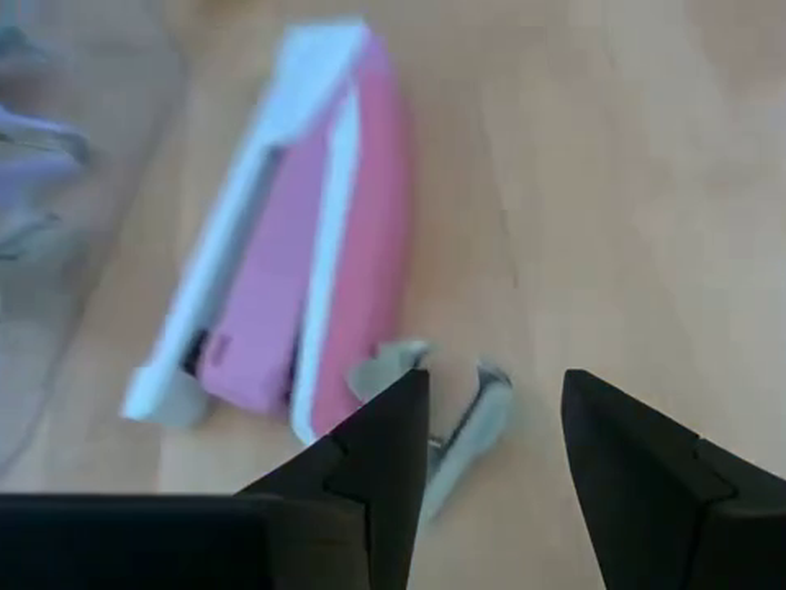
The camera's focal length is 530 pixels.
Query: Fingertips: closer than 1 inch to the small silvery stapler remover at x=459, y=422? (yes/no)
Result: No.
